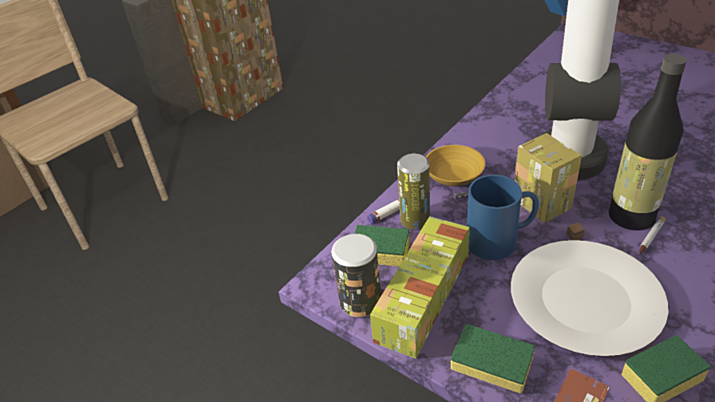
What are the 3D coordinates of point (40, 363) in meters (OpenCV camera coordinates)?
(-1.068, 0.547, 2.112)

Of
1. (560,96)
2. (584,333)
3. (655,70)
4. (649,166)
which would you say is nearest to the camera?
(584,333)

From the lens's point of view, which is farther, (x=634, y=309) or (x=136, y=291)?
(x=136, y=291)

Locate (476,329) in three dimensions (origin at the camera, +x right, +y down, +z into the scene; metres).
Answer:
(0.171, 0.184, 0.899)

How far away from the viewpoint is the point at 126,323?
7.259 feet

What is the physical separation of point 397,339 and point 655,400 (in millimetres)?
341

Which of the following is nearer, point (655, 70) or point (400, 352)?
point (400, 352)

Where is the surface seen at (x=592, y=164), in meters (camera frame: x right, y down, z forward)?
(0.429, -0.066, 1.145)

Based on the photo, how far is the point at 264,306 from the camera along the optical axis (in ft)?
7.279

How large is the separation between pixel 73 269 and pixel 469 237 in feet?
6.275

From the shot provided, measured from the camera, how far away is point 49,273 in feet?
7.975

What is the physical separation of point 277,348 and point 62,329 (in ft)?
2.586

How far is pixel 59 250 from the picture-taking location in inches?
99.59

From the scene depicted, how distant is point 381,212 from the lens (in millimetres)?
1119

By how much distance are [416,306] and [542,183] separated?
1.080 feet

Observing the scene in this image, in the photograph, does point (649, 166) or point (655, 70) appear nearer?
point (649, 166)

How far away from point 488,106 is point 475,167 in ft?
0.767

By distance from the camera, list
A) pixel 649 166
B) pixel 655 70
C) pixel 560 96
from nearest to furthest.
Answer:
1. pixel 649 166
2. pixel 560 96
3. pixel 655 70

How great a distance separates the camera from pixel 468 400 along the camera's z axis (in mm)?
847

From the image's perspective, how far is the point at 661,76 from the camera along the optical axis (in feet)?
2.970

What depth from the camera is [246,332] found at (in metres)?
2.140

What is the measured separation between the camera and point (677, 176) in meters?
1.151

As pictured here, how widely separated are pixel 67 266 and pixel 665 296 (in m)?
2.206
